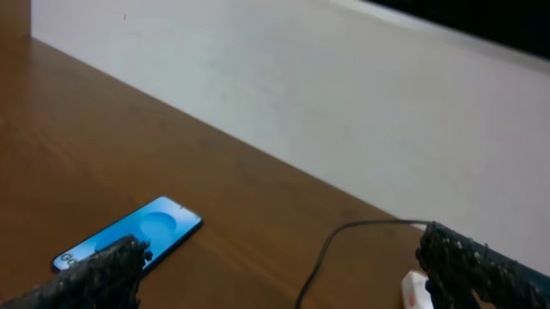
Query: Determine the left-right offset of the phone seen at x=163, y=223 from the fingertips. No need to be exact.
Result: 6 in left.
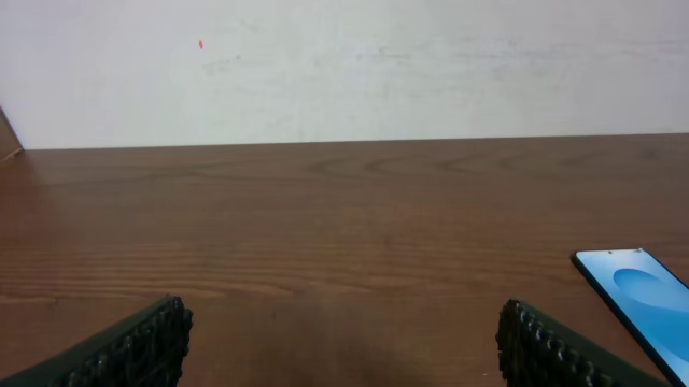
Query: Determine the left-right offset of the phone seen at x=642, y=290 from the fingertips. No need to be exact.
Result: 10 in right.
